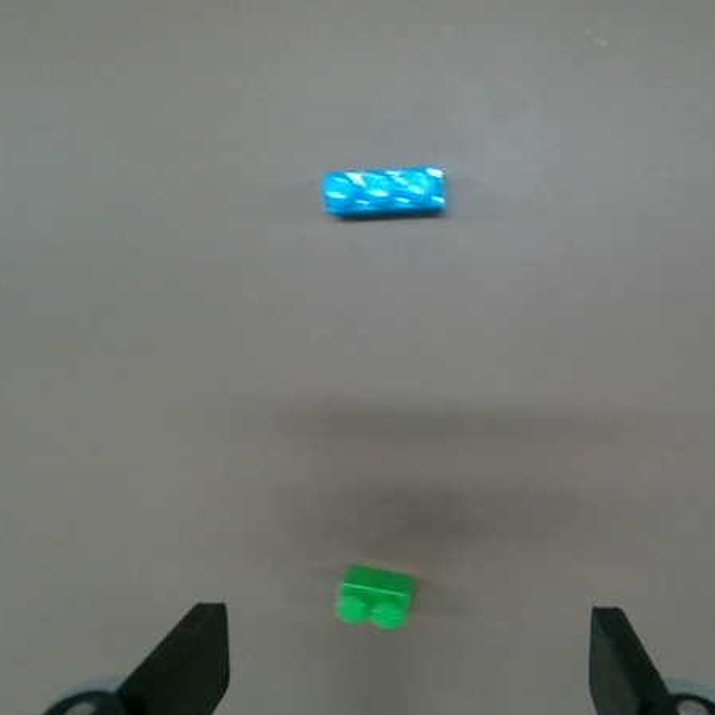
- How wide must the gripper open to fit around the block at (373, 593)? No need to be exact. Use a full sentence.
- A gripper closing on the block at (373, 593) needs an opening of about 62 mm.
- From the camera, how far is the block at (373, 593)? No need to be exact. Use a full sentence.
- Along the camera's viewing axis, the block at (373, 593) is 560 mm out.
